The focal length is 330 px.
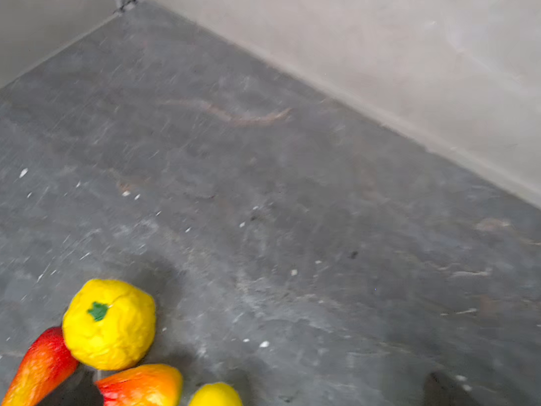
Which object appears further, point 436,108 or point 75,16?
point 75,16

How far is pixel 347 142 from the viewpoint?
0.409m

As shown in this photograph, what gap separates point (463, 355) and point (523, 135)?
0.222 meters

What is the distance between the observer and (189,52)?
48.7cm

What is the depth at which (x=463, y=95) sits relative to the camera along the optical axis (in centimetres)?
36.3

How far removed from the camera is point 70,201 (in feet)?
1.206

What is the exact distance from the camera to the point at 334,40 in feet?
1.357

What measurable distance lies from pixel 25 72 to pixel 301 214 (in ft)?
1.432

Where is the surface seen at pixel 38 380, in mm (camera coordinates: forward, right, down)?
(255, -175, 125)

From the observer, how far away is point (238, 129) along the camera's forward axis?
419 millimetres

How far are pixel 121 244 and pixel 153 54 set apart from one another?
0.283 m

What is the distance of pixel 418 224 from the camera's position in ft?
1.171

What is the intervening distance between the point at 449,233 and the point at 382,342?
132 mm

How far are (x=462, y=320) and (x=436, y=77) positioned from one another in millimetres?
238

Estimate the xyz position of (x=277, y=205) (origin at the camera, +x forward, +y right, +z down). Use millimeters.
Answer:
(367, 7, 2)

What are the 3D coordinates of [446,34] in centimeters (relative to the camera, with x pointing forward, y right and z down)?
(33.6, 17.8, -15.9)

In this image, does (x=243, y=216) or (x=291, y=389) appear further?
(x=243, y=216)

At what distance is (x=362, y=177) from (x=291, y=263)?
0.129 m

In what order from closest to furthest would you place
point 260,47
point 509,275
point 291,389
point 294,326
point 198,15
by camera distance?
point 291,389 < point 294,326 < point 509,275 < point 260,47 < point 198,15

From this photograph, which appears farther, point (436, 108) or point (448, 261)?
point (436, 108)

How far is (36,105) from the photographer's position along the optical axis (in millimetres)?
436

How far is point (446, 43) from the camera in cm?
34.1

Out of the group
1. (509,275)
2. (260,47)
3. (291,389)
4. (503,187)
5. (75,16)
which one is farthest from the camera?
(75,16)
